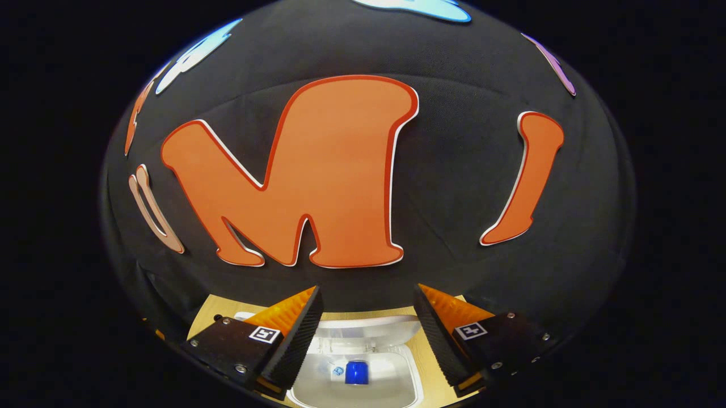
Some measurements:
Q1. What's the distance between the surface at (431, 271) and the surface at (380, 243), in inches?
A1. 6 inches

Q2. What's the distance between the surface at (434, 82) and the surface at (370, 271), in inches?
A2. 13 inches

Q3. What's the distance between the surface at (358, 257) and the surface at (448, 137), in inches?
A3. 9 inches

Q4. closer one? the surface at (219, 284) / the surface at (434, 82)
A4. the surface at (434, 82)

